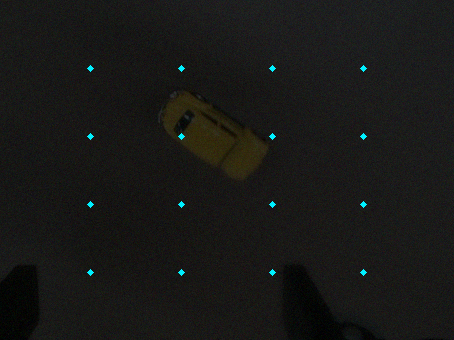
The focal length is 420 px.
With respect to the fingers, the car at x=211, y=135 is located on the right.
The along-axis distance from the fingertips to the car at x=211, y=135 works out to 0.211 meters.
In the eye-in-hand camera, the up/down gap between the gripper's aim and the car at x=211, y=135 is 0.027 meters up.
